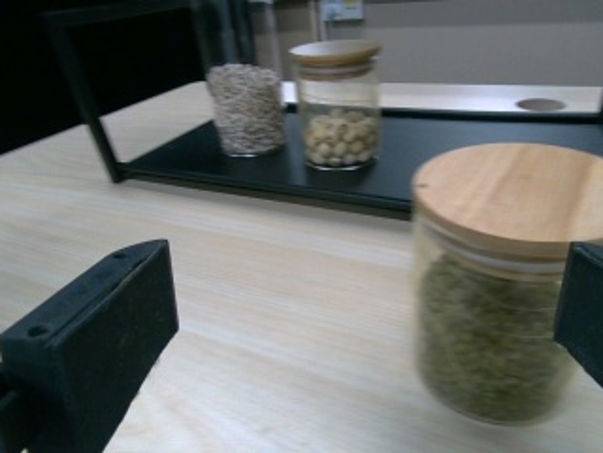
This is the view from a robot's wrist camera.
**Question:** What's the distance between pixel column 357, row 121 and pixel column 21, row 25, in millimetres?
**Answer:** About 855 millimetres apart.

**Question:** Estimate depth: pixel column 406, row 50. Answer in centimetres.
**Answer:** 174.0 centimetres.

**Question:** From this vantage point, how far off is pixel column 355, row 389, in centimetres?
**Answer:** Close to 16.6 centimetres.

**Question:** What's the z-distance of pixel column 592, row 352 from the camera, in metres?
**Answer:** Its depth is about 0.079 metres.

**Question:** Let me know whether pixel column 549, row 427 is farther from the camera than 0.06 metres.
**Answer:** yes

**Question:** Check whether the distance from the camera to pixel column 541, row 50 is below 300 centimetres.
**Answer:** yes

